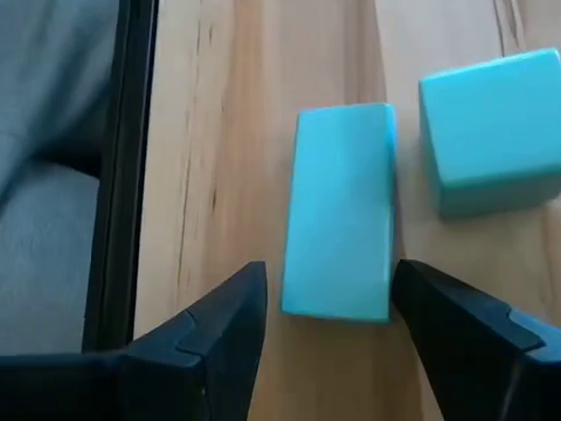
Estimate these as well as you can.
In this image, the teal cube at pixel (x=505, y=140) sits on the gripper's right.
